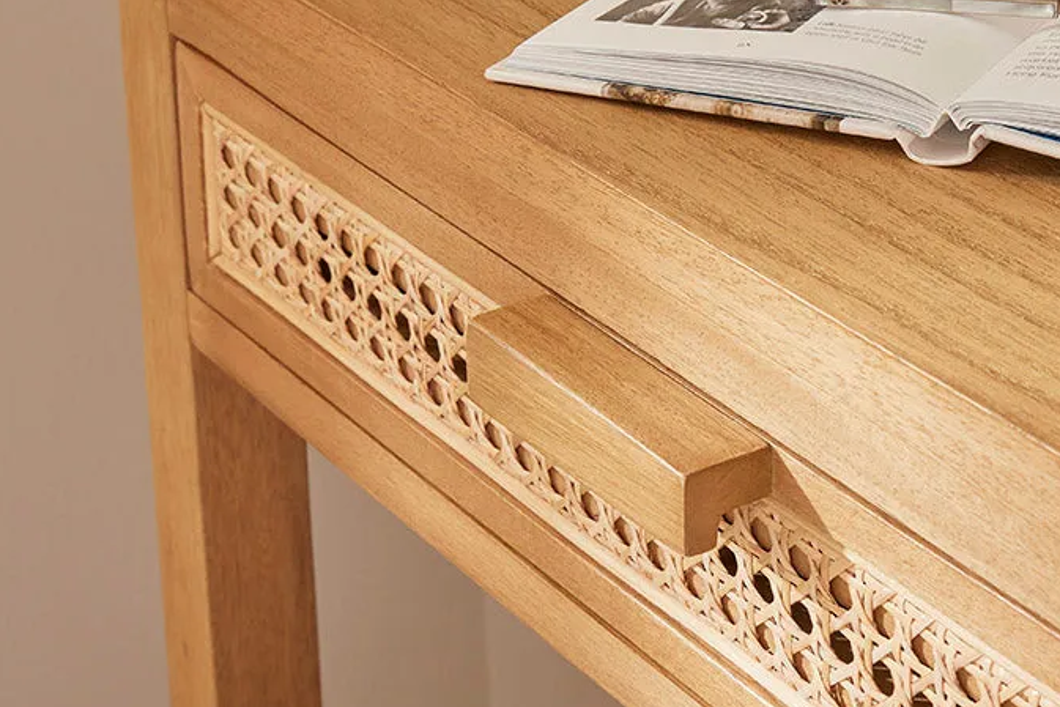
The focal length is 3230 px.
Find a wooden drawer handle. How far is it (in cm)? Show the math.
Pixel: (616, 421)
Edges: (471, 323), (748, 503)
Size in the image = √((748 − 471)² + (503 − 323)²) = 330 px
Real size ≈ 9.4 cm
Distance from the camera = focal length × real size / size in the image = 3230 × 9.4 / 330 = 92.0 cm
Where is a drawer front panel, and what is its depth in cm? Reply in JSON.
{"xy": [909, 699], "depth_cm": 91.0}
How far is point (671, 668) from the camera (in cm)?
100.0
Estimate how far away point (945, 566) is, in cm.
86.6
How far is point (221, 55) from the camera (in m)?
1.114
